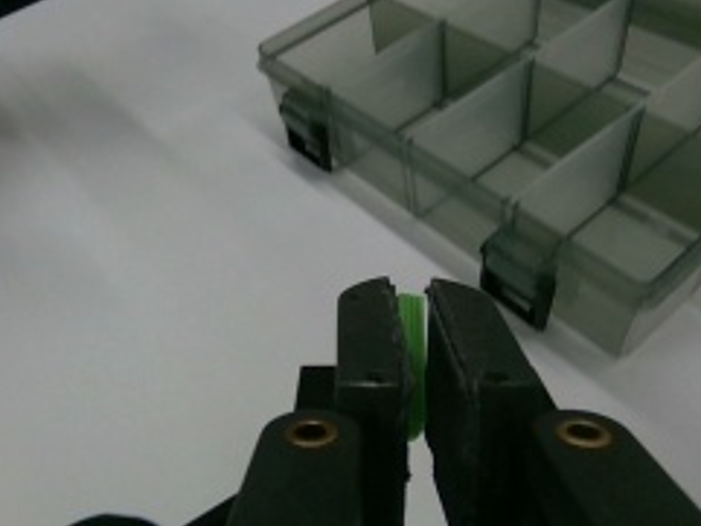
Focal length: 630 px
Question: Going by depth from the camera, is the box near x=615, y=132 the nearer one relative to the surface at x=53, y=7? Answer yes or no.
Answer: yes

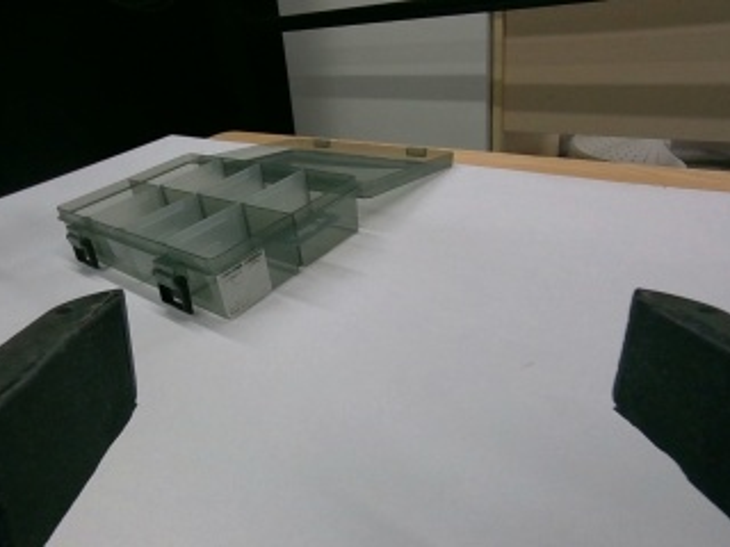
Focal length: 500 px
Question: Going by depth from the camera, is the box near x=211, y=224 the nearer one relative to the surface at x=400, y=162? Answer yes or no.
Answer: yes

